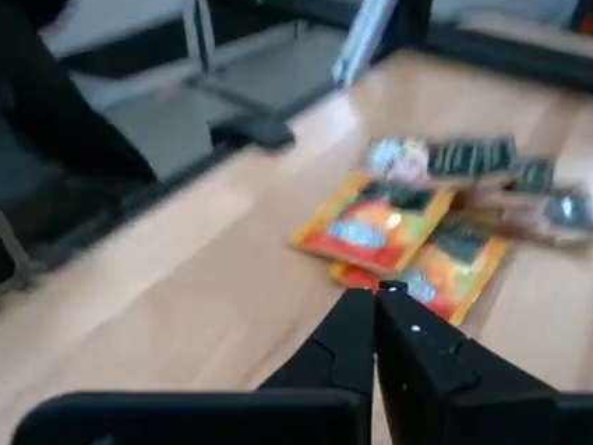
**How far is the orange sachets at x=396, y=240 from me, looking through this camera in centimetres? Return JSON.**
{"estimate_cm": 22.6}

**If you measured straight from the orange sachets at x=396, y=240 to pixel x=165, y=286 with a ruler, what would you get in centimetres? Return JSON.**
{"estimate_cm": 11.5}

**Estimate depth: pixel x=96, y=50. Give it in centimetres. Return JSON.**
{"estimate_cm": 198.8}

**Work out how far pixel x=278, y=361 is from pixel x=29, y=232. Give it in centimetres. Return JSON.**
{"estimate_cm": 12.9}

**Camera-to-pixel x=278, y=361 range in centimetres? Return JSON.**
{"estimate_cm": 18.9}

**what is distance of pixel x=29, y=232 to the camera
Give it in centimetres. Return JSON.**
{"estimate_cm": 21.6}

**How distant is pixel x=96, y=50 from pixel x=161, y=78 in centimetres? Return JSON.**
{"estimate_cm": 36.2}

